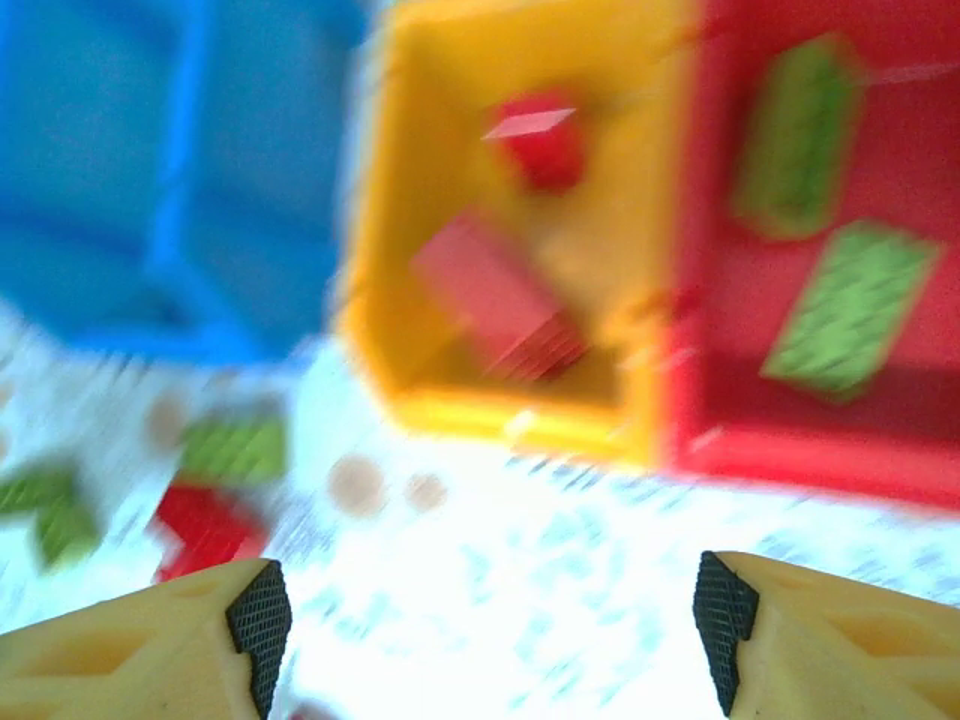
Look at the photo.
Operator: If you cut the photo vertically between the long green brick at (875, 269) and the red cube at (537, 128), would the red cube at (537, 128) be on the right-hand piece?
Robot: no
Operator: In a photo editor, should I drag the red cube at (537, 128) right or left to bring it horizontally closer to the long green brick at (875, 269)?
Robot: right
